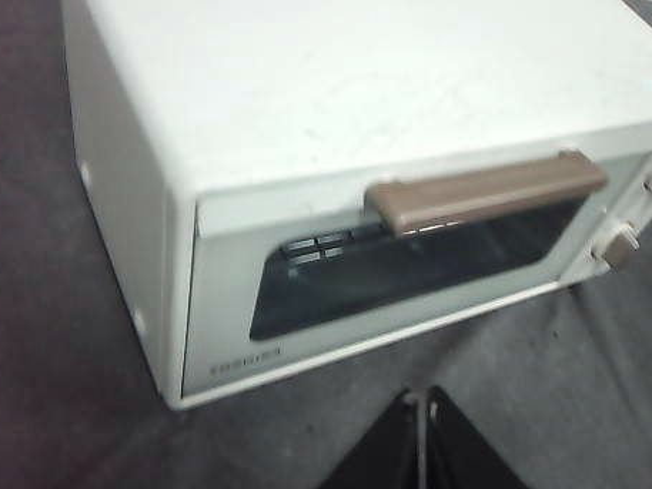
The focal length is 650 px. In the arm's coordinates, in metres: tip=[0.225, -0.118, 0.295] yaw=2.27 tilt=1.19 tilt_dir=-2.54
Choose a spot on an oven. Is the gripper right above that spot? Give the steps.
Oven: at (384, 94)
Spot straight below the gripper: below the picture
Error right in the picture ≈ -0.007 m
Error up in the picture ≈ 0.208 m
Picture right, in the arm's axes = (cos(yaw), sin(yaw)) = (cos(2.27), sin(2.27)) = (-0.644, 0.765)
Picture up, in the arm's axes = (-sin(yaw), cos(yaw)) = (-0.765, -0.644)
Move = error right * picture right + error up * picture up = -0.007 * (-0.644, 0.765) + 0.208 * (-0.765, -0.644) = (-0.155, -0.139) m
Goal = tip + move = (0.225, -0.118) + (-0.155, -0.139) = (0.070, -0.257) m
Distance to move = sqrt((-0.155)^2 + (-0.139)^2) = 0.208 m
Lined up (within 0.02 m)? 0.208 >= 0.02, so no
